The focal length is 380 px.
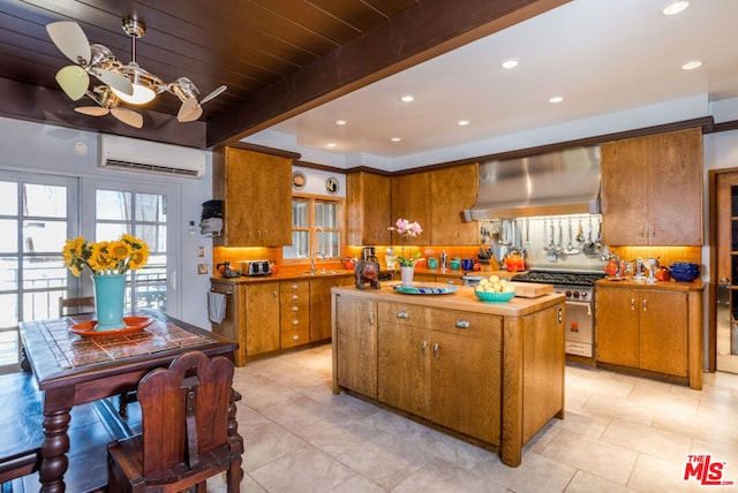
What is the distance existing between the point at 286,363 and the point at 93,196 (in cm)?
264

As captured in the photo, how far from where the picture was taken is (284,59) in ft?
9.25

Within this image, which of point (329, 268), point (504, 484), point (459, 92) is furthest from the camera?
point (329, 268)

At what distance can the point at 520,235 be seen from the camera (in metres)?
5.21

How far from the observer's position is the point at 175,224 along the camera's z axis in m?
4.40

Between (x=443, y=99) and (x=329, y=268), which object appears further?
(x=329, y=268)

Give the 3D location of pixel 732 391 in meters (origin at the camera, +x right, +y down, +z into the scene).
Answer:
(3.27, 1.30, 3.43)

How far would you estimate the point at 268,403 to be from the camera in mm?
3244

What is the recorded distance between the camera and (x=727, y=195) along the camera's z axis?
3.84 metres

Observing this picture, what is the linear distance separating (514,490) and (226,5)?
10.3 ft

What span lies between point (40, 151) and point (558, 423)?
4975mm

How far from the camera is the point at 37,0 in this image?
7.08ft

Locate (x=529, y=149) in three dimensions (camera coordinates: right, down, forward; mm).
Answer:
(2013, -1219, 4773)

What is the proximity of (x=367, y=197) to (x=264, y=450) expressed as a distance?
413 centimetres

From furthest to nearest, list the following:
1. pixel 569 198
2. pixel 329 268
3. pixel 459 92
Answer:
pixel 329 268 → pixel 569 198 → pixel 459 92

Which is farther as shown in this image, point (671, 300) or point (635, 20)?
point (671, 300)

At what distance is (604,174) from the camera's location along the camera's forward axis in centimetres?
423

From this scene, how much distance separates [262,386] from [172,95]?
2885mm

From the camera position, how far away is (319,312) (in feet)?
16.4

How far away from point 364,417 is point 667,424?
7.35 ft

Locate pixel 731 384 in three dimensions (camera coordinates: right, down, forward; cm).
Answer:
(343, 130, 360)

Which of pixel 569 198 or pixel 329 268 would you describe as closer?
pixel 569 198

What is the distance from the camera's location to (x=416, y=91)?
141 inches
